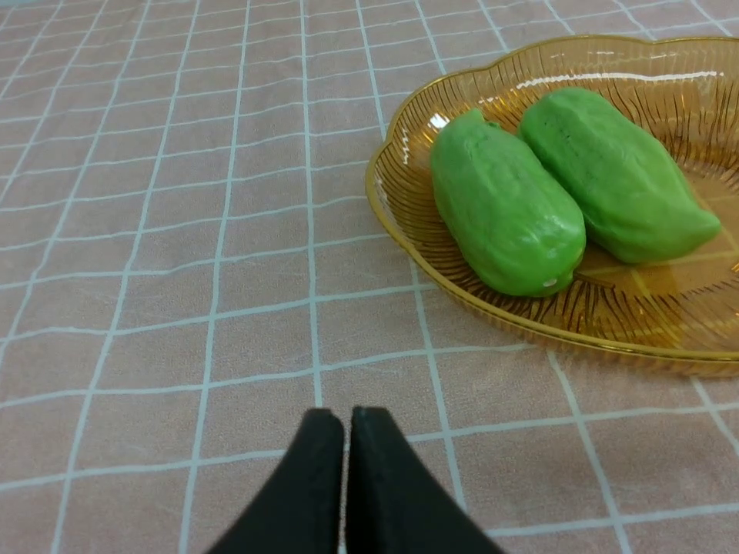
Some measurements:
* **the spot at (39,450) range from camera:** 0.272 metres
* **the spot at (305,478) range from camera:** 0.089 metres
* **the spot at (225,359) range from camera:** 0.302 metres
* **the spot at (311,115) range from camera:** 0.458 metres
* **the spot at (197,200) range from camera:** 0.396 metres
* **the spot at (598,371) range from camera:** 0.284 metres
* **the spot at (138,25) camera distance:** 0.603 metres
